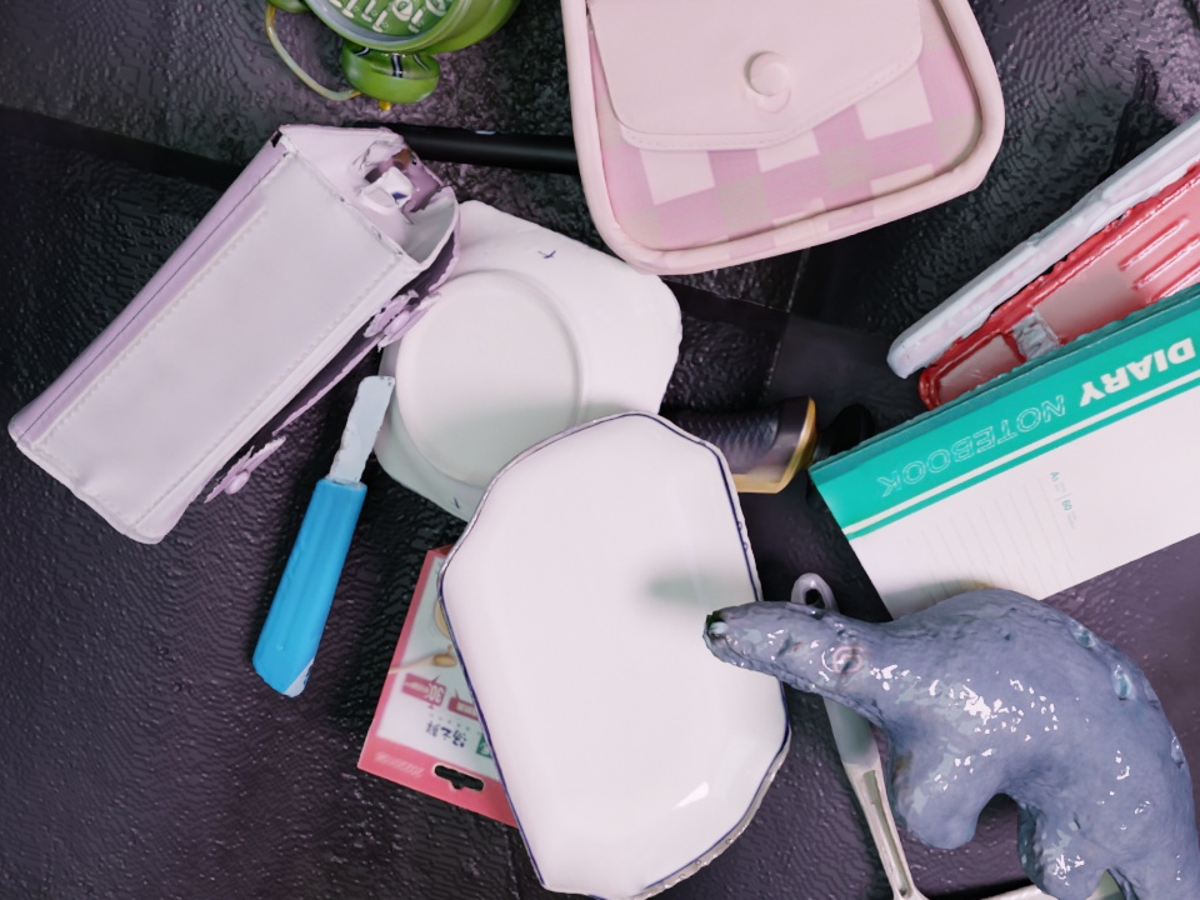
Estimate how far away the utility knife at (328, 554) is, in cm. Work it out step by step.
Opposite edges: (376, 376), (273, 689)
Real size parallel to the image plane ≈ 18.2 cm
Size in the image = sqrt((376 - 273)^2 + (689 - 376)^2) = 330 px
Focal length ≈ 1150 px
Depth = focal length * real size / size in the image = 1150 * 18.2 / 330 = 63.4 cm
